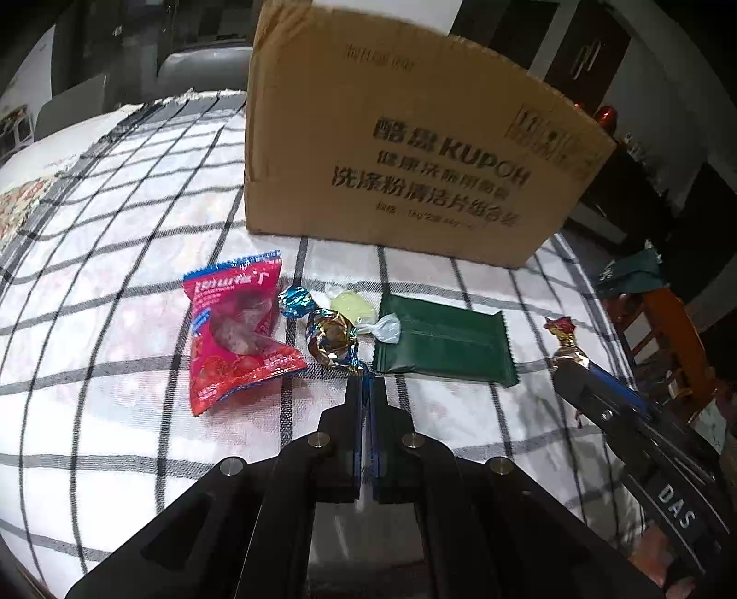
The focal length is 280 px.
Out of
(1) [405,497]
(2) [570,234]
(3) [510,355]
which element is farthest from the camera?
(2) [570,234]

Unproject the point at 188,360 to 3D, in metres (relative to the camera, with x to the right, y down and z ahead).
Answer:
(-0.090, 0.024, 0.122)

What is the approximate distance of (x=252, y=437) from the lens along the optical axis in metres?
0.11

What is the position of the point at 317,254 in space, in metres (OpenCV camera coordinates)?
(-0.032, -0.039, 0.183)

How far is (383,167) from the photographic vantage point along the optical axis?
0.468 ft

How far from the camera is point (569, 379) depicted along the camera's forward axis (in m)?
0.11

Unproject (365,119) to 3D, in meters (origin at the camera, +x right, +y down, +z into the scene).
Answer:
(0.000, -0.096, 0.117)

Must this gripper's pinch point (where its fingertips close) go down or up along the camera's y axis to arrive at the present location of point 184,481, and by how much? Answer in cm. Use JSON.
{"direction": "down", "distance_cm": 4.0}

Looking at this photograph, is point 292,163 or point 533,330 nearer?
point 292,163

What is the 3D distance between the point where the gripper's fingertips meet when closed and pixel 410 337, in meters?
0.04

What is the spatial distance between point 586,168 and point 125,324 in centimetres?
30.9

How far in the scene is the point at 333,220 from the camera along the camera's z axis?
175mm

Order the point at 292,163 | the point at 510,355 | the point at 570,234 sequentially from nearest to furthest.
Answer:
the point at 292,163 → the point at 510,355 → the point at 570,234

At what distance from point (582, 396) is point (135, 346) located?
0.23 metres

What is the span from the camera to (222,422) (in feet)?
0.37

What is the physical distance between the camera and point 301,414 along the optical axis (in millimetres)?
124

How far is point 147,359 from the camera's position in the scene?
0.12 metres

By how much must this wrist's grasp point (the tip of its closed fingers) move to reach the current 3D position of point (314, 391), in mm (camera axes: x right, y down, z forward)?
(-25, 3, 2)

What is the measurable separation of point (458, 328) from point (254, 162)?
152 mm

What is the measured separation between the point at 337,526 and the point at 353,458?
57 millimetres

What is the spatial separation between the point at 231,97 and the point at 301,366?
53.3 centimetres

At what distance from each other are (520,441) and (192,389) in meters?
0.18

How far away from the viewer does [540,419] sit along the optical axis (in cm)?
15.2

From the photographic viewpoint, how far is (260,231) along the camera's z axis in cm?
17.6

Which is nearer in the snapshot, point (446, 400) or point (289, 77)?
point (289, 77)

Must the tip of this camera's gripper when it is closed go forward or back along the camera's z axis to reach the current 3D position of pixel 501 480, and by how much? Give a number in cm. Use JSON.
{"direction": "back", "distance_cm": 7.1}

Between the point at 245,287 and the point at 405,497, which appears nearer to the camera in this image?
the point at 405,497
